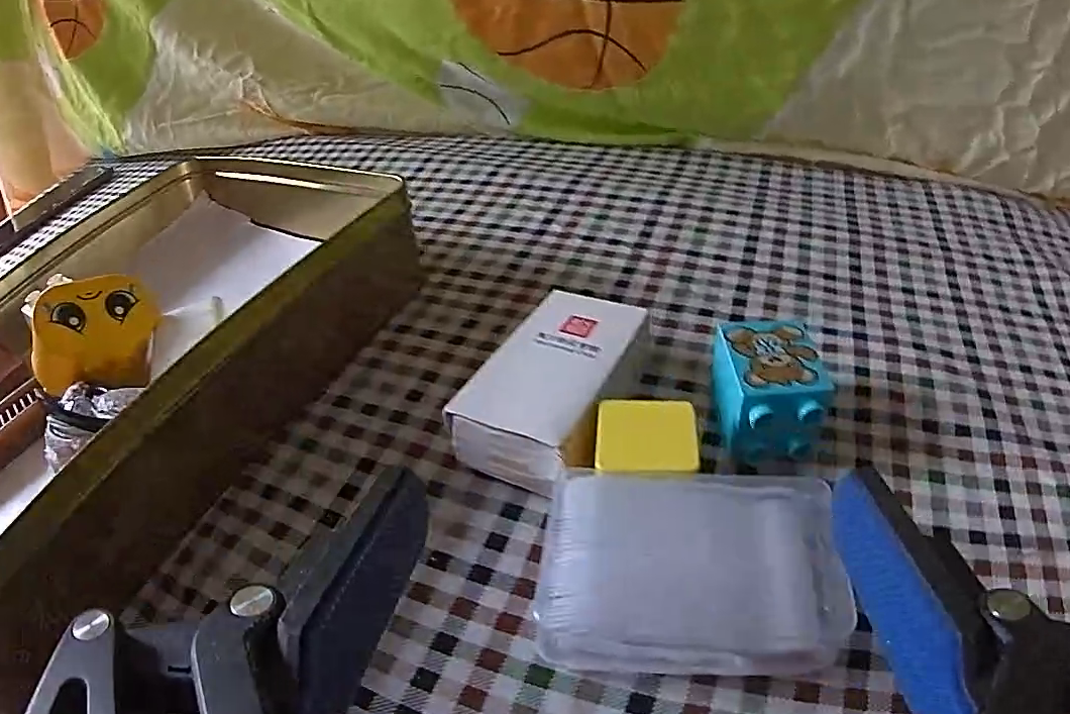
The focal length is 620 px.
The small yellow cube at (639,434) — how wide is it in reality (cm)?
3.0 cm
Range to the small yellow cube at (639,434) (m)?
0.181 m
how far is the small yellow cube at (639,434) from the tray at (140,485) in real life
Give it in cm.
16.0 cm
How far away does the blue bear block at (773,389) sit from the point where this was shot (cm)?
18.8 cm
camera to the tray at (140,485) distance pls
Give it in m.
0.143 m
